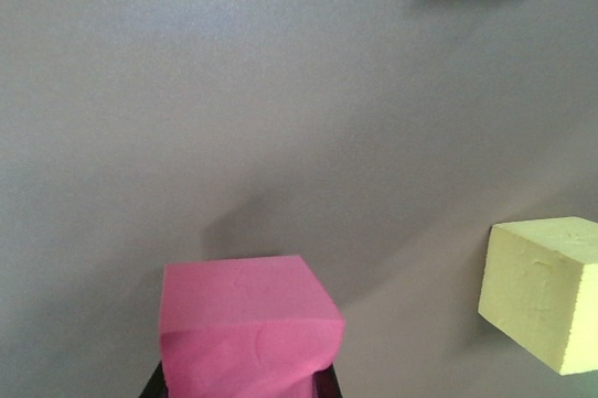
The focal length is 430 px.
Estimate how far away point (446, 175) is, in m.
0.227
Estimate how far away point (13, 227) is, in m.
0.190
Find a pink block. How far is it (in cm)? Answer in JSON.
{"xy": [251, 324], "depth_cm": 12.7}
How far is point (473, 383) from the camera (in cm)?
27.9
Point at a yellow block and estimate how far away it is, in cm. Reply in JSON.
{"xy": [554, 271], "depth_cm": 20.4}
